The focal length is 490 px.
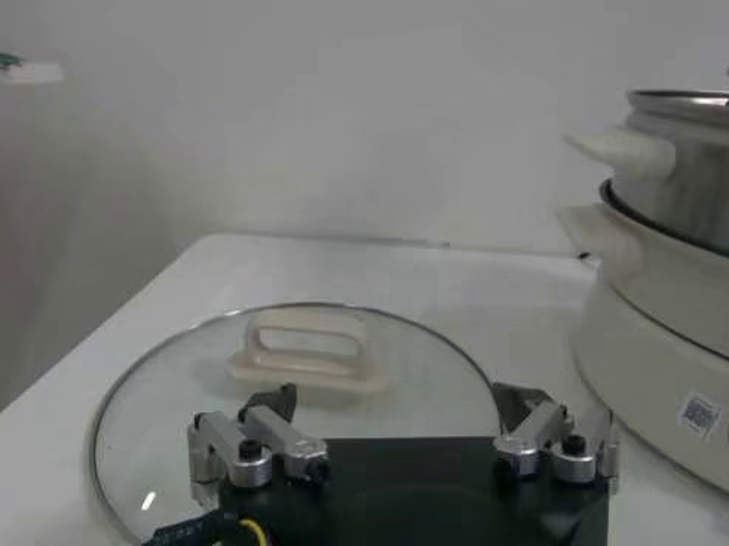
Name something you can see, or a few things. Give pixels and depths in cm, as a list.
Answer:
- cover (324, 379): 33.5 cm

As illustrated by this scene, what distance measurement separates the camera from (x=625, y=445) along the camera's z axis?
1.072ft

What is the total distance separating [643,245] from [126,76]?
23.39 inches

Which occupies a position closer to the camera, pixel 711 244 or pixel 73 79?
pixel 711 244

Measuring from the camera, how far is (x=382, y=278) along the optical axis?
55.7 cm

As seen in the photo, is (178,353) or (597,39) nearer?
(178,353)

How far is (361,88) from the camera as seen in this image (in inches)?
22.86

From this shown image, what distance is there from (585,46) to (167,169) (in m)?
0.529

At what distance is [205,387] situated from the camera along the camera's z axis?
367 millimetres

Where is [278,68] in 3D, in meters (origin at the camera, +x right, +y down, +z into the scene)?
(-0.102, -0.241, 0.579)

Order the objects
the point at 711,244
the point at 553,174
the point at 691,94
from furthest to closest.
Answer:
the point at 553,174 → the point at 691,94 → the point at 711,244

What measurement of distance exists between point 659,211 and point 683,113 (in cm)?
5.6

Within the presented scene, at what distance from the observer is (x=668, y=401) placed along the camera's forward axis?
296 mm

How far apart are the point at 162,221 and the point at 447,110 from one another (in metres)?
0.406

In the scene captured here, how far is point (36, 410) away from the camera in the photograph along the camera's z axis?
343 mm

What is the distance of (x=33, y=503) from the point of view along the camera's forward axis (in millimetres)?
274

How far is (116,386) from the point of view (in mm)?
361

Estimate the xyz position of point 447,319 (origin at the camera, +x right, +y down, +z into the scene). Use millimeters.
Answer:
(82, 46, 477)
